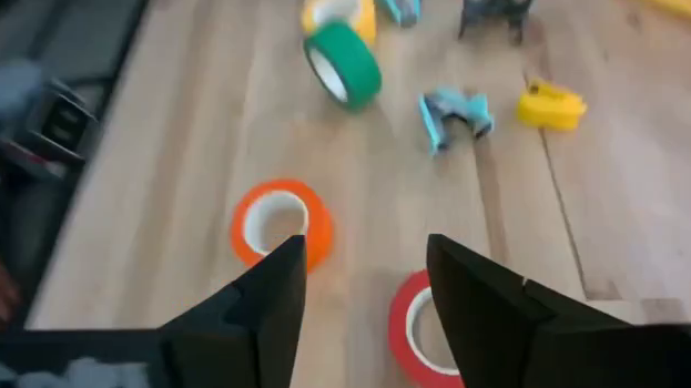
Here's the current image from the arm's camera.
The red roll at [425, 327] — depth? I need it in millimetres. 200 millimetres
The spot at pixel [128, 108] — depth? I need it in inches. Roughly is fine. 13 inches
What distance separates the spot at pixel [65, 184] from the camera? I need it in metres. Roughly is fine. 0.31 metres
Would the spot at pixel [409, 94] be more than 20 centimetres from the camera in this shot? Yes
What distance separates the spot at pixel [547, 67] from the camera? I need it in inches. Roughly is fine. 10 inches
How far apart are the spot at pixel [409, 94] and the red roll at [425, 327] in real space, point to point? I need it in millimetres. 167 millimetres
